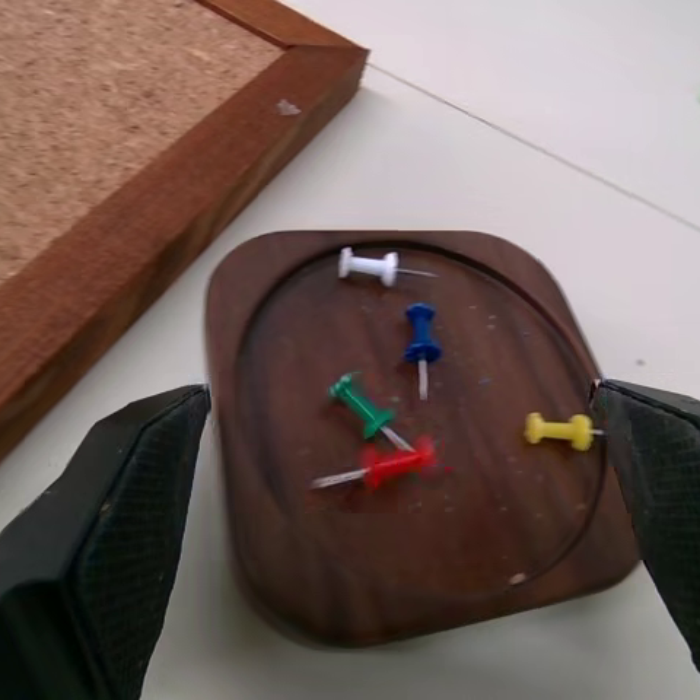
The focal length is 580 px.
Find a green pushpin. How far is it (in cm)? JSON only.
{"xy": [375, 419], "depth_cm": 12.5}
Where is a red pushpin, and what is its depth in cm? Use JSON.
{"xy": [378, 467], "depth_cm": 12.0}
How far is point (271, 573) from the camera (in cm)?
10.3
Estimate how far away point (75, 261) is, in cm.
12.0
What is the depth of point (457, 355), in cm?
14.2
